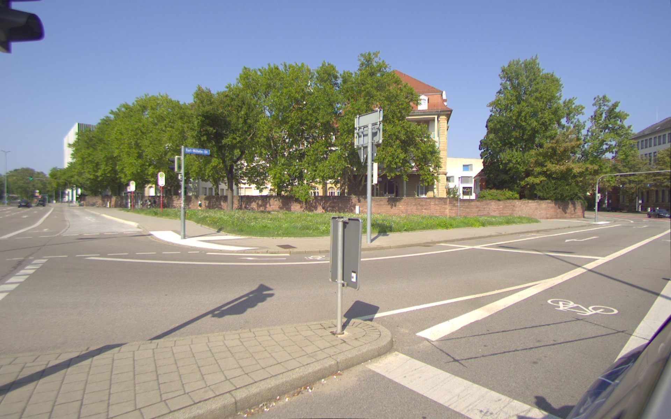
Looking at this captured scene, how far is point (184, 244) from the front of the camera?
1221 cm

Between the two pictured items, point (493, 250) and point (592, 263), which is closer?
point (592, 263)

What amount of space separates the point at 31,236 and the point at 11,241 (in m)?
1.41

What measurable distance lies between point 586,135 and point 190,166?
52123 mm

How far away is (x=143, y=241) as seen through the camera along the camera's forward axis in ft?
40.7

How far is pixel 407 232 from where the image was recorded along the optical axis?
17.9 m

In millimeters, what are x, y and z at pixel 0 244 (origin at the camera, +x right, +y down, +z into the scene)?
(-10557, 1205, 11093)

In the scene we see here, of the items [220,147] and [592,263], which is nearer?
[592,263]

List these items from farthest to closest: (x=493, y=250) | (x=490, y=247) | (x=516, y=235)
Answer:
1. (x=516, y=235)
2. (x=490, y=247)
3. (x=493, y=250)

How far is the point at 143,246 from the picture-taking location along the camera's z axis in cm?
1125

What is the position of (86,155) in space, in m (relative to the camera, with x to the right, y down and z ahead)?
(-38.84, -7.58, 55.01)

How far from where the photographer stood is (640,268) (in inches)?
340

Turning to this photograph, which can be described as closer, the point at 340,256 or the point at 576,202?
the point at 340,256

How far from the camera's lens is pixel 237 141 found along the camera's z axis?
27351 mm

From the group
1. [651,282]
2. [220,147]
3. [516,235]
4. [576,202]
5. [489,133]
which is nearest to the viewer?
[651,282]

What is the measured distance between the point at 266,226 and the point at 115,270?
848 cm

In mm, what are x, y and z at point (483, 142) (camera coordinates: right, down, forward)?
(31877, -12514, 72287)

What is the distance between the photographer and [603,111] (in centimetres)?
4477

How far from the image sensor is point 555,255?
36.3 ft

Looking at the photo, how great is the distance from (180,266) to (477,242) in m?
12.4

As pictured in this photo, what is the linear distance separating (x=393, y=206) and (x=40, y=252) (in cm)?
3623

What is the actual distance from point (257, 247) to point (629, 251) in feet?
41.7

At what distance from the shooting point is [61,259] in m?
8.55
